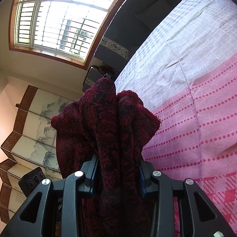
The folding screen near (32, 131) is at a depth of 67 inches.
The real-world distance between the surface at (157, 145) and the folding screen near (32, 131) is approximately 92 inches.
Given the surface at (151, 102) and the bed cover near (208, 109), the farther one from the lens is the surface at (151, 102).
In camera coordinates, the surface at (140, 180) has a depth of 3 inches.
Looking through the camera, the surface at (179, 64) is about 7 inches away.
